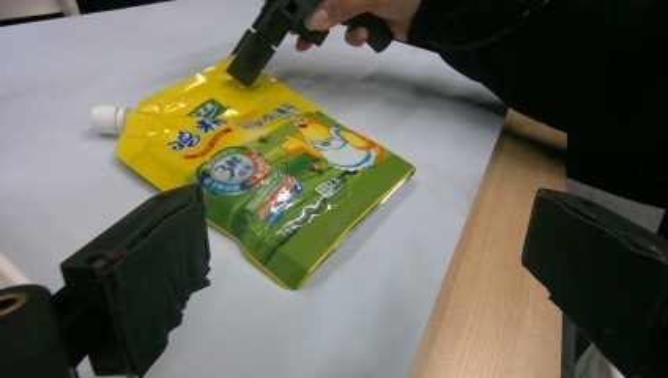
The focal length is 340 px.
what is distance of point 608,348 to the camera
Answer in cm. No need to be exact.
The depth is 7 cm.
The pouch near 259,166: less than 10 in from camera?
Yes
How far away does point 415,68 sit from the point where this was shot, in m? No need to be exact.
It's about 0.44 m away.
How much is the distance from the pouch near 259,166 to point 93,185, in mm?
It's about 103 mm.
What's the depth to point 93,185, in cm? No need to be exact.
I'd estimate 21 cm.
